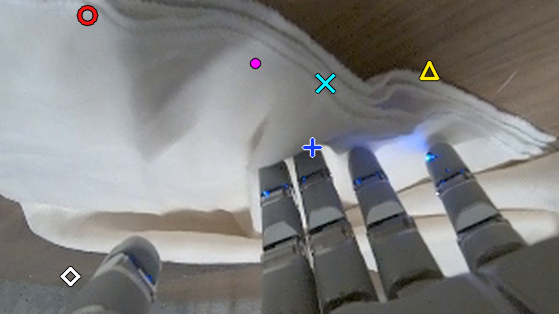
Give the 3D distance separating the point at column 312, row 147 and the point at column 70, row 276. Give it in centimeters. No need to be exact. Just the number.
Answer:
68
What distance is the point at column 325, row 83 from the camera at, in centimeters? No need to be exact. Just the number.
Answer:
14
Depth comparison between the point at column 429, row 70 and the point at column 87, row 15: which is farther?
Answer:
point at column 429, row 70
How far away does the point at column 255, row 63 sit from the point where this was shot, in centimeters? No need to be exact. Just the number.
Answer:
14
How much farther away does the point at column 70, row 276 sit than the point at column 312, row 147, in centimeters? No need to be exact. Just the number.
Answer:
53
